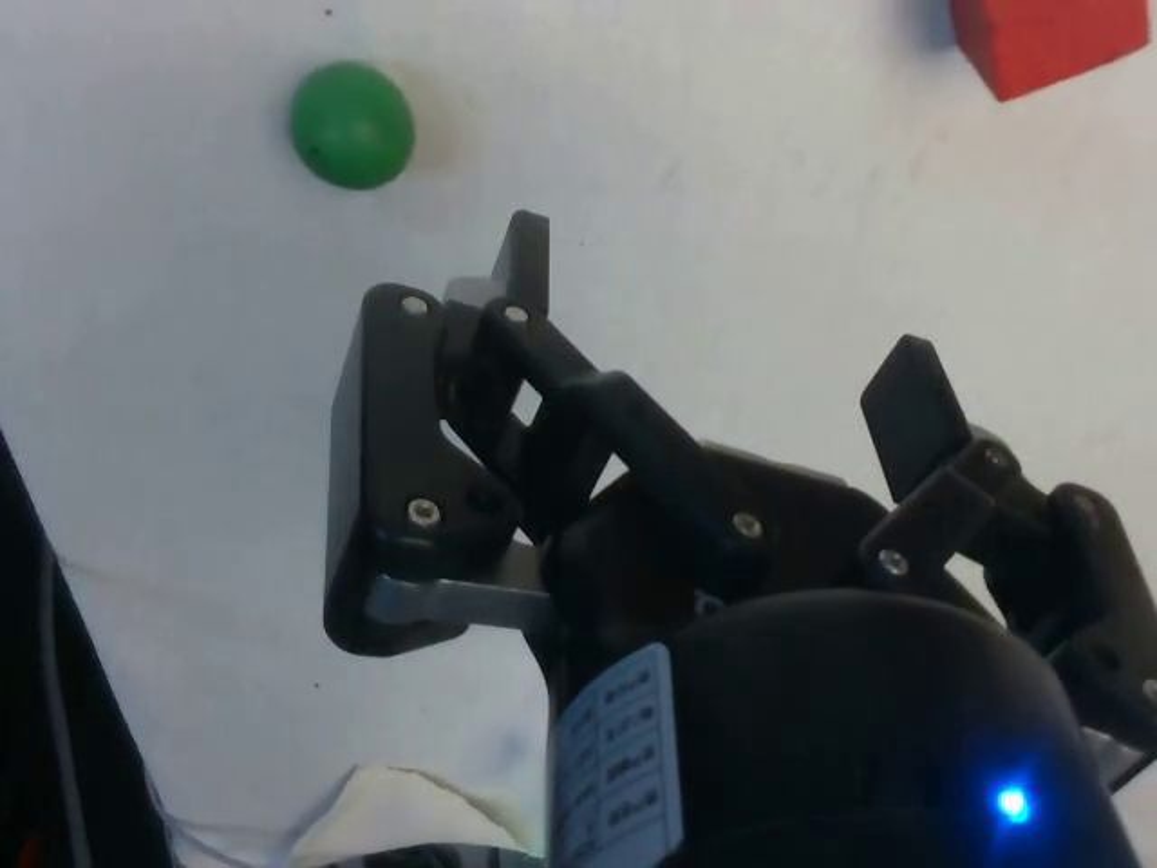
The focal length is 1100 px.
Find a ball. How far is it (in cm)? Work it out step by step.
Position in the image: (353, 122)
Edges: (292, 134), (412, 117)
Apparent span = √((412 - 292)² + (134 - 117)²) = 121 px
True span ≈ 4.2 cm
Distance = focal length × true span / apparent span = 1100 × 4.2 / 121 = 38.2 cm
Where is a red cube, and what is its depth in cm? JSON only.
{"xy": [1045, 42], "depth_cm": 35.5}
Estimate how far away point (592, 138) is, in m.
0.426
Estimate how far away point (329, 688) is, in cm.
66.3
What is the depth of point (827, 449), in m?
0.541
